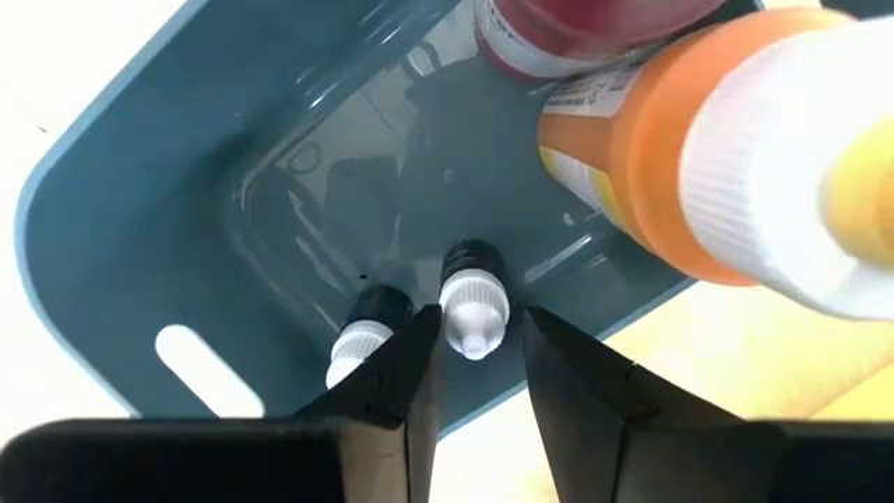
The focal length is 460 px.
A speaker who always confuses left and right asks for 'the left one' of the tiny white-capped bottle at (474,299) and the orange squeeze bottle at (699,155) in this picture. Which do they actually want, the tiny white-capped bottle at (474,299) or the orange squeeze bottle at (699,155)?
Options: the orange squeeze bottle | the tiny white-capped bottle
the orange squeeze bottle
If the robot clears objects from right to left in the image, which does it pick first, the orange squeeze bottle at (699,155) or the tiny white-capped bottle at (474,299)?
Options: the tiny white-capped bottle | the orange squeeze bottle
the orange squeeze bottle
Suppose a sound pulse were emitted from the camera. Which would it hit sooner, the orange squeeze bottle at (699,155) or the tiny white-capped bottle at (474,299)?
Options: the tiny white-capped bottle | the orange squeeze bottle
the orange squeeze bottle
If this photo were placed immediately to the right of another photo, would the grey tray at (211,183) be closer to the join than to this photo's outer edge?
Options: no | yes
yes
